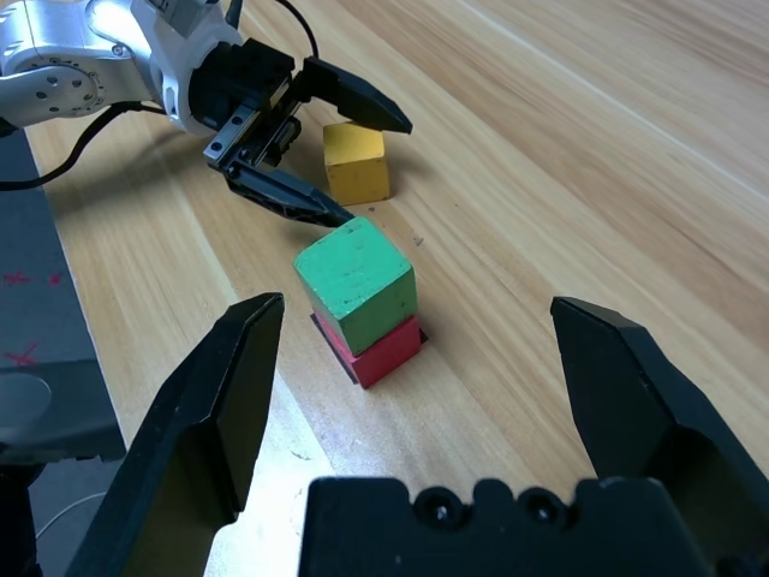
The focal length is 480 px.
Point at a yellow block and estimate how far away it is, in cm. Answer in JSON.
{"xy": [356, 167], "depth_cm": 30.5}
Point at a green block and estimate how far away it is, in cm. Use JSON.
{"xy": [358, 281], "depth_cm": 20.4}
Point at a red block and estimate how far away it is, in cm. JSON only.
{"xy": [399, 345], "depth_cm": 24.6}
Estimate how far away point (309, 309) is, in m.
0.292
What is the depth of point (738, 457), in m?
0.073
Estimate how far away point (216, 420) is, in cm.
8.0
